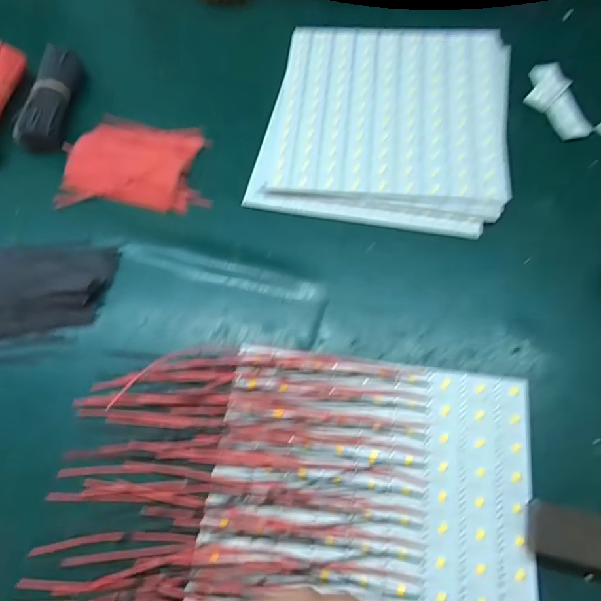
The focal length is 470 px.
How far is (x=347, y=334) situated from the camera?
1.220 feet

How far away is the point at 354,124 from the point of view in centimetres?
45.4

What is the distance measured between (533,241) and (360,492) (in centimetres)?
25.2

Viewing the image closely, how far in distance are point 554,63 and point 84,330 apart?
0.518 meters

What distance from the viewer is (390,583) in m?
0.293

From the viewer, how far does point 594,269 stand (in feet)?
1.256

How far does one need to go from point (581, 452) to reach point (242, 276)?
0.936ft

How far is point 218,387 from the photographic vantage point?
1.166 feet

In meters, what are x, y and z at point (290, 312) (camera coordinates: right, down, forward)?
(-0.008, 0.010, 0.385)

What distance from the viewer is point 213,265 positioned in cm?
40.9

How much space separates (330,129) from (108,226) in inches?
9.08

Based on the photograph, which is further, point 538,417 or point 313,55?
point 313,55

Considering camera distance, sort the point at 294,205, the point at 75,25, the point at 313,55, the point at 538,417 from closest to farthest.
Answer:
the point at 538,417
the point at 294,205
the point at 313,55
the point at 75,25

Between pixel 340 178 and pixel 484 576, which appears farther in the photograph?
pixel 340 178

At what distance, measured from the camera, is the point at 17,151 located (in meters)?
0.473

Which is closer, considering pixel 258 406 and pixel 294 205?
pixel 258 406

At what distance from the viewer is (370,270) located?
0.394 meters

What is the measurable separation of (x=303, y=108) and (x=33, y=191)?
27.9 cm

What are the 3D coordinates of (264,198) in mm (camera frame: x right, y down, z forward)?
(-33, -94, 429)

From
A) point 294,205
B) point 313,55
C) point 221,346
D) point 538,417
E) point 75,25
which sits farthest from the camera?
point 75,25

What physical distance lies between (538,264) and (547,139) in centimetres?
14.2

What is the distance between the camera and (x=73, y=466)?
339 millimetres

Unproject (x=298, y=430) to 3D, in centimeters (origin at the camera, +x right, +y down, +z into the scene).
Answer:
(-0.2, 9.5, 34.1)
